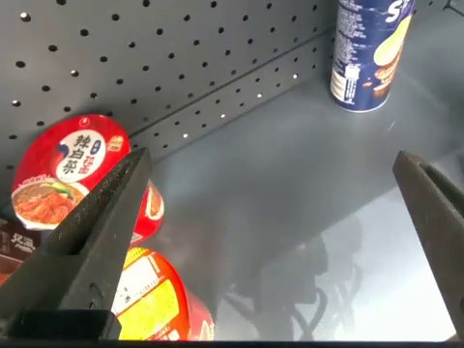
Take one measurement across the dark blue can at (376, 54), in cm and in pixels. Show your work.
Real size: about 5.7 cm
Edges: (335, 51), (399, 57)
Size in pixels = sqrt((399 - 335)^2 + (57 - 51)^2) = 64 px
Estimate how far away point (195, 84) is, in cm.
31.1
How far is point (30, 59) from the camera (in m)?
0.221
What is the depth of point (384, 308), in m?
0.261
